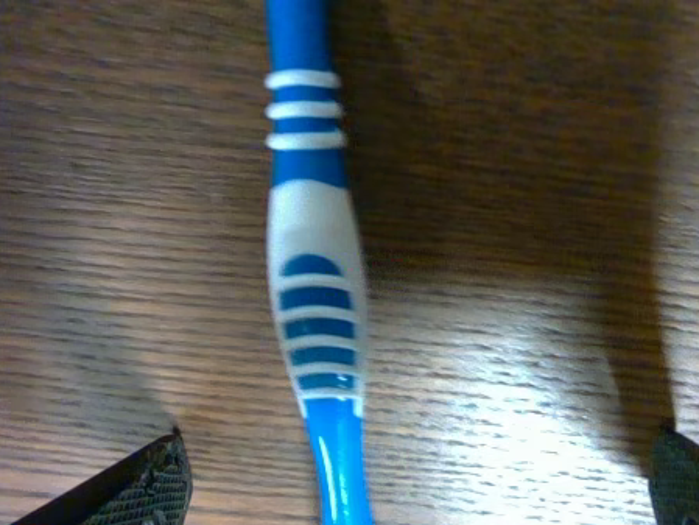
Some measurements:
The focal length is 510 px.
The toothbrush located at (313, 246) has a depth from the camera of 2.6 inches.
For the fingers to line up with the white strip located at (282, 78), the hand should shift 0.6 inches to the left.
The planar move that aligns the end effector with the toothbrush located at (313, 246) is 0.5 inches to the left and 1.9 inches up.
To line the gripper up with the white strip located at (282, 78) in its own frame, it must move 2.7 inches up.
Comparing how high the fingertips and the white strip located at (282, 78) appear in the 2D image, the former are lower.
